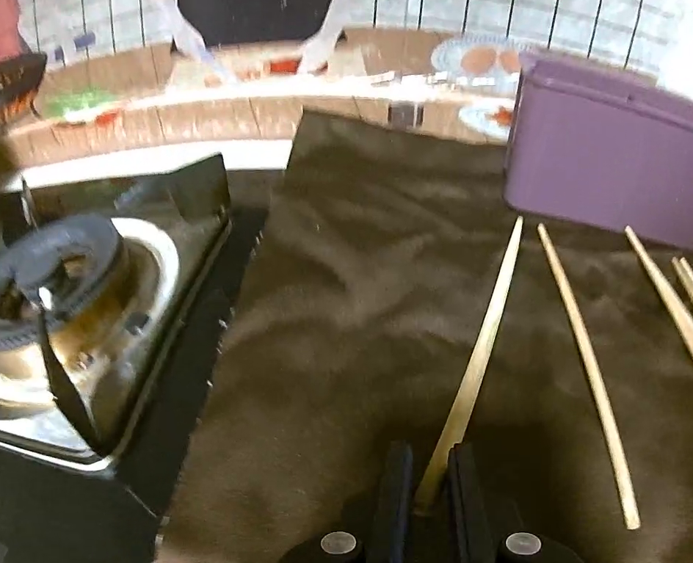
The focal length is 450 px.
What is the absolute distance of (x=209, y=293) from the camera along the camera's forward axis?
0.842 feet

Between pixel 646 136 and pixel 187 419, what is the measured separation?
32.1cm

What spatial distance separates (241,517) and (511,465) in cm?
11.0

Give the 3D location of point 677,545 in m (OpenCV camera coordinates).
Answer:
(0.132, 0.106, 0.123)

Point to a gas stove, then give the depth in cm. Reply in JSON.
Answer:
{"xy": [51, 310], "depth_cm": 20.9}

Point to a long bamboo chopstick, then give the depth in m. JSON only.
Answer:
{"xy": [484, 339], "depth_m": 0.215}

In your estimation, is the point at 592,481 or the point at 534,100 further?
the point at 534,100

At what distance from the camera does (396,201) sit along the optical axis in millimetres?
302

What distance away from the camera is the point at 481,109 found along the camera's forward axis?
394 millimetres

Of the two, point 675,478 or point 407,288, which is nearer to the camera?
point 675,478

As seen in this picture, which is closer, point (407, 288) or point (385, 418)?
point (385, 418)

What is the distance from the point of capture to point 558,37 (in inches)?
13.53

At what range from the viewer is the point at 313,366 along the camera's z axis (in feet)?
0.674

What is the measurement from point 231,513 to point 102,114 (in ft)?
1.547

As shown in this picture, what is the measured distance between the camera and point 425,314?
232 millimetres

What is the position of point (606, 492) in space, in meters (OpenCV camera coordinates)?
(0.106, 0.086, 0.149)

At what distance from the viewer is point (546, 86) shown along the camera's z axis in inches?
9.87

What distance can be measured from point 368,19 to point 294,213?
21.9cm

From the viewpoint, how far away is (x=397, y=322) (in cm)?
22.8
